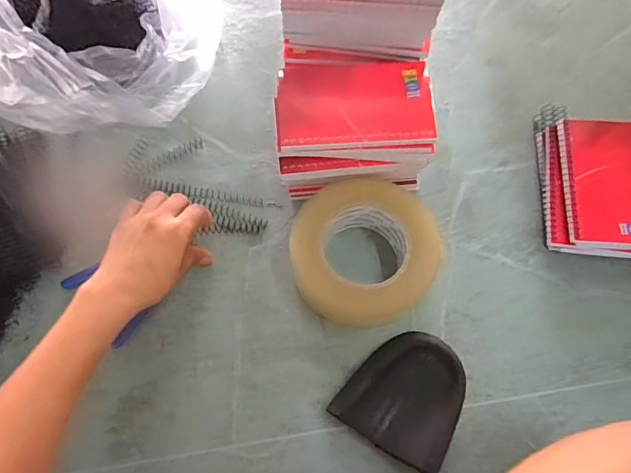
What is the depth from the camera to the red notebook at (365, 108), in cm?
40.3
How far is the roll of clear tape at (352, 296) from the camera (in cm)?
42.9
